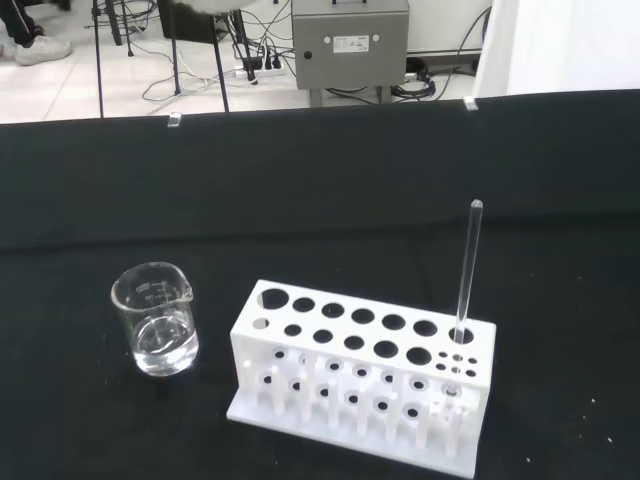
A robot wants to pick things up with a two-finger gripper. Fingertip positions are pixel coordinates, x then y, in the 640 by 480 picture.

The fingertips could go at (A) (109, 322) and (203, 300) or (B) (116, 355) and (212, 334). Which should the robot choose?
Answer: A

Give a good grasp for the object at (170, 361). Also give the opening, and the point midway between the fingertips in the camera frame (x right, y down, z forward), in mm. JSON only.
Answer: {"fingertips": [[106, 319], [199, 291]], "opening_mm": 90, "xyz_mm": [-165, 64, 601]}

